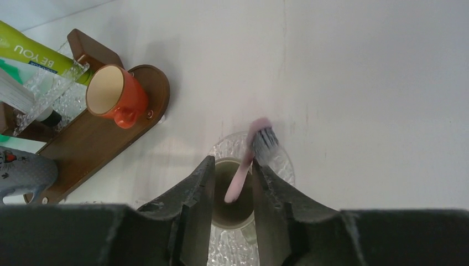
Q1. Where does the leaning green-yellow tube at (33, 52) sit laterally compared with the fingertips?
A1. Left by 10.3 in.

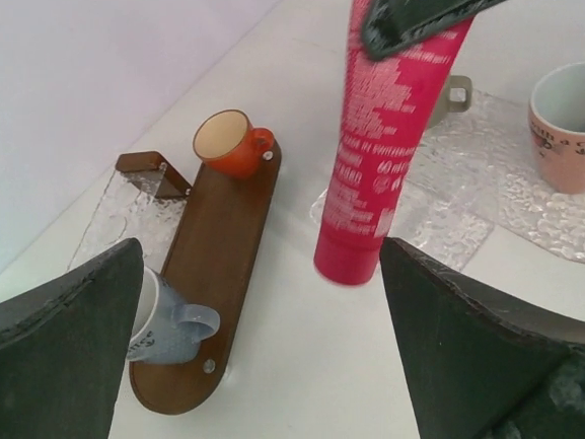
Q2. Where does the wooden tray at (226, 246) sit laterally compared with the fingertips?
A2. Left by 1.5 in.

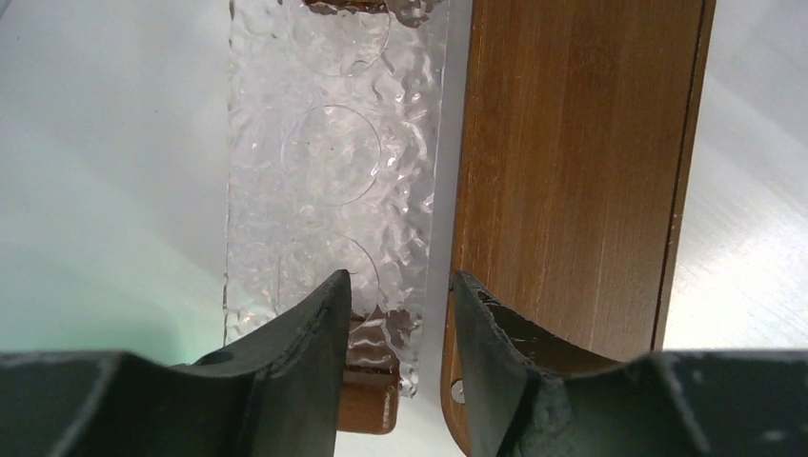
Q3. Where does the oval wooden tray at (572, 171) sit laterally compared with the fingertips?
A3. Right by 2.9 in.

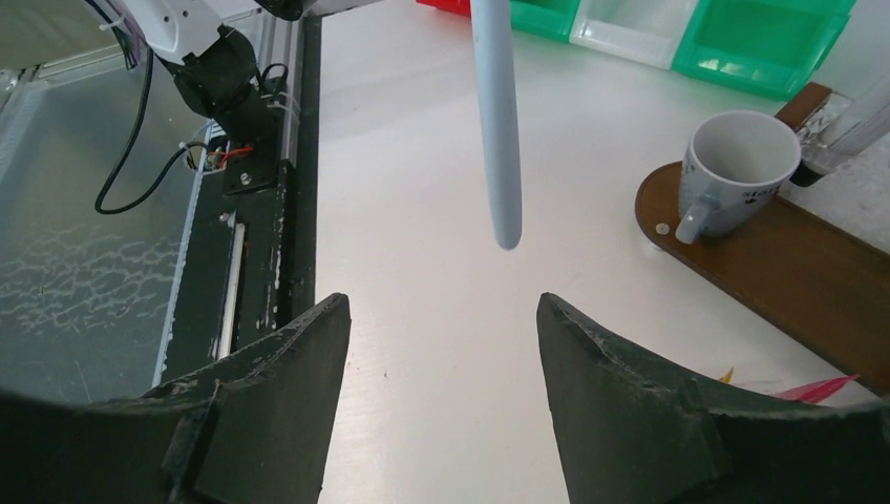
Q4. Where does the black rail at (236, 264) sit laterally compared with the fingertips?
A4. Left by 9.1 in.

